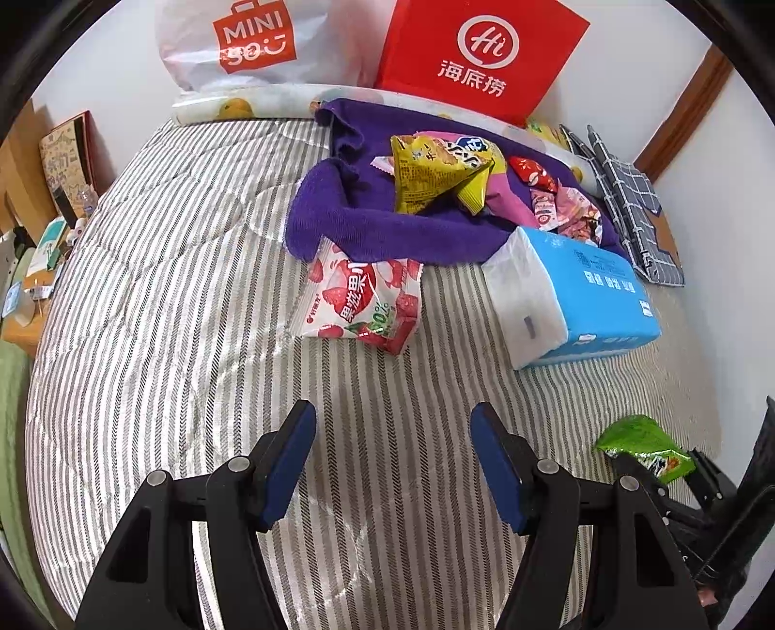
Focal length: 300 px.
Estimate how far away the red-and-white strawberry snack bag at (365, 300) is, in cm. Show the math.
Actual span: about 6.8 cm
Edges: (307, 286), (420, 313)
Span in the image = sqrt((420 - 307)^2 + (313 - 286)^2) = 116 px
Distance = focal length * actual span / span in the image = 300 * 6.8 / 116 = 17.6 cm
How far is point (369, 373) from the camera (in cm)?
16.5
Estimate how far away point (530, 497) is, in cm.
6.5
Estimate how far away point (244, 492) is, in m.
0.064
